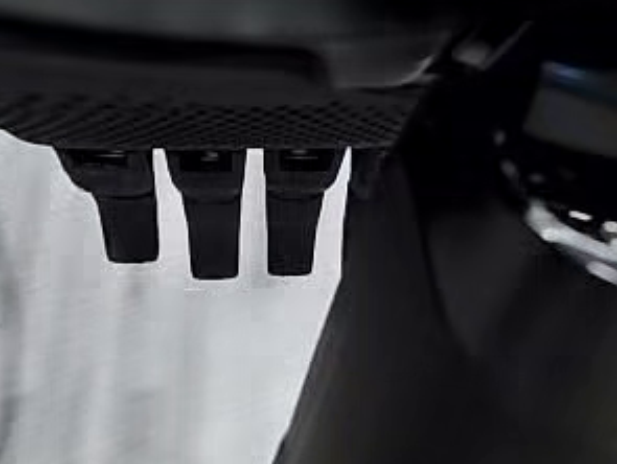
viewer distance to the surface at column 337, row 444:
9.6 cm
range to the surface at column 425, row 76:
6.9 cm
measured depth of the surface at column 440, row 450:
8.3 cm
the surface at column 536, row 247 depth:
6.7 cm
the surface at column 291, row 61 camera distance:
6.5 cm
the surface at column 344, row 400 camera range:
9.3 cm
the surface at column 331, row 385 camera distance:
9.6 cm
distance the surface at column 440, row 450 to the surface at column 291, row 61:
5.3 cm
